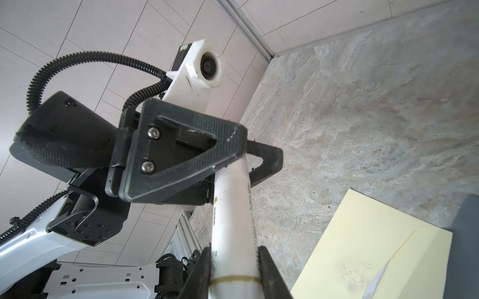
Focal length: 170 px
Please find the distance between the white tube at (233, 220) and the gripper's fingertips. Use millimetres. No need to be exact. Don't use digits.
twenty-two millimetres

